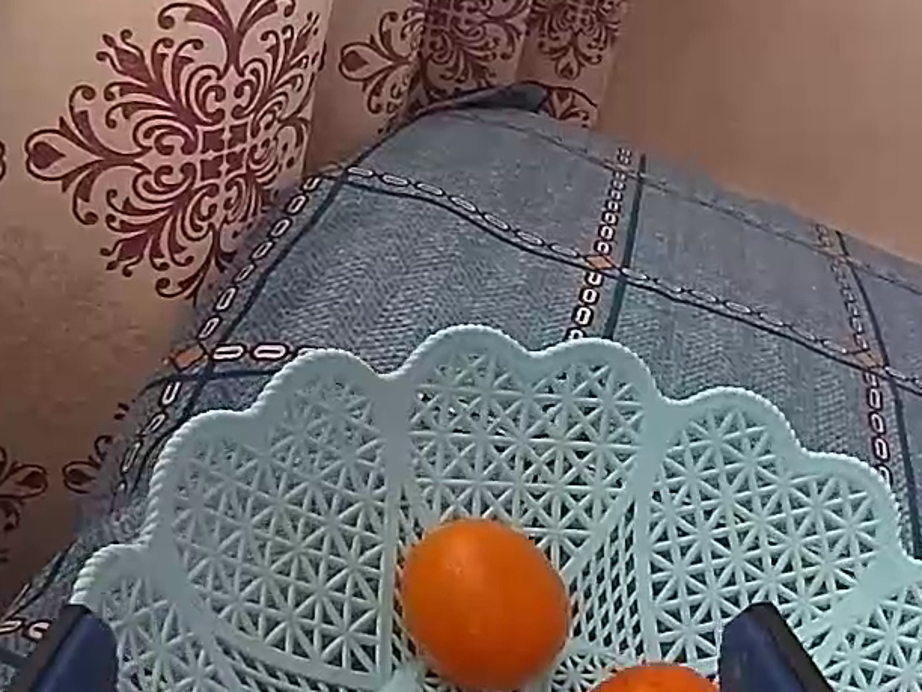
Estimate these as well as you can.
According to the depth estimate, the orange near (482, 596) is twenty centimetres from the camera.
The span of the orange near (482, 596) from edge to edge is four centimetres.
